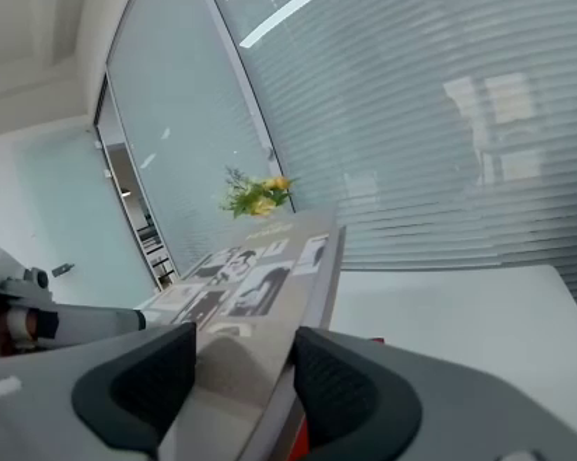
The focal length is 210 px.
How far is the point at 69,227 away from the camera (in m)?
1.380

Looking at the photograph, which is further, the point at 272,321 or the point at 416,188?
the point at 416,188

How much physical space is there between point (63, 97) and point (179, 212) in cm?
229.2

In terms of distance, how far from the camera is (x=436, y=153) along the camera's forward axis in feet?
1.340

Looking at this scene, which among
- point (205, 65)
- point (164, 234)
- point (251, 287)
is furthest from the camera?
point (164, 234)

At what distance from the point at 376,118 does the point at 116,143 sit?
280.4 centimetres

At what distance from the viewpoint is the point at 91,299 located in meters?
1.496

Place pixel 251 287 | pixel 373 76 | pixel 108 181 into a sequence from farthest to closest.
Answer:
pixel 108 181 > pixel 373 76 > pixel 251 287

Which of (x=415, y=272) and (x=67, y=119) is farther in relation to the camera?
(x=67, y=119)

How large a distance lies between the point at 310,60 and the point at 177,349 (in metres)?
0.613

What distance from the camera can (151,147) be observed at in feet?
3.172

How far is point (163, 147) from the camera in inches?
35.57

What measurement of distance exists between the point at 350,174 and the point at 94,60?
7.043 feet

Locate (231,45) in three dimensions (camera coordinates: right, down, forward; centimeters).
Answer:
(-14.8, -57.1, 50.5)

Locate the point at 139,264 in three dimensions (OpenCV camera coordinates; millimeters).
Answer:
(-1616, 391, 1944)

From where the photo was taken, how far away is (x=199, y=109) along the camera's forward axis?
68.8cm

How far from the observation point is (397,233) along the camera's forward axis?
0.520 m

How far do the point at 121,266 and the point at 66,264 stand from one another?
0.566 m

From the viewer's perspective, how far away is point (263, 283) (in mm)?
127

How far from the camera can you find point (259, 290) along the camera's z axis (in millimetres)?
123

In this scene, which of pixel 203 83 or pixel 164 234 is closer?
pixel 203 83

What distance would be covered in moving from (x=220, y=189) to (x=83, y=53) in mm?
2283

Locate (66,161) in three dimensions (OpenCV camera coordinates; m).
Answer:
(-2.207, -0.703, 1.354)
